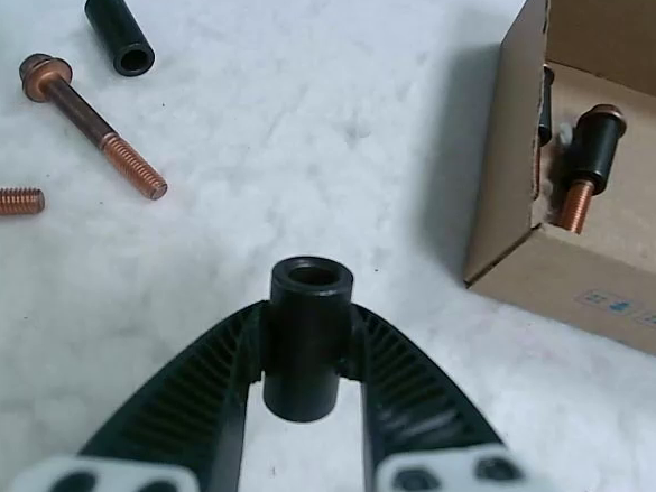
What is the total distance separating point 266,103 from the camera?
8.88 inches

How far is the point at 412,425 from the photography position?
0.293 ft

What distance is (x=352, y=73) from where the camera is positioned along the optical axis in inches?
9.47

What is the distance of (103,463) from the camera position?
0.253 feet

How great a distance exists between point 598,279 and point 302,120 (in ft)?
0.43

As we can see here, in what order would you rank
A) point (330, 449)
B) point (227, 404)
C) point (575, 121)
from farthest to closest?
point (575, 121) > point (330, 449) > point (227, 404)

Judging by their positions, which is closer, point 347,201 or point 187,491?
point 187,491

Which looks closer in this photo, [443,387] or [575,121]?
[443,387]

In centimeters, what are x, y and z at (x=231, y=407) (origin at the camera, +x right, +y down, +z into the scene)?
(-1.8, 3.0, 9.6)

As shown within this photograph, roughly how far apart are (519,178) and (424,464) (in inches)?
5.00

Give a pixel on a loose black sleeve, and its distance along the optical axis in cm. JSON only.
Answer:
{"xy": [119, 33], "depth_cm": 20.7}

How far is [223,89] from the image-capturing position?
8.90 inches

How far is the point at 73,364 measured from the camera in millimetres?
166

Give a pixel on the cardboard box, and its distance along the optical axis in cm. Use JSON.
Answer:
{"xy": [510, 189], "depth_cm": 18.5}

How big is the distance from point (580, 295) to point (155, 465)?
0.15 meters

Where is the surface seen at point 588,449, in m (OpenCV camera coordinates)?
(0.088, 0.069, 0.177)

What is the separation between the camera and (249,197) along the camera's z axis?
203 mm

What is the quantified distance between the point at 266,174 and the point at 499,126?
0.10m

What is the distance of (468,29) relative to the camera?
0.27 metres
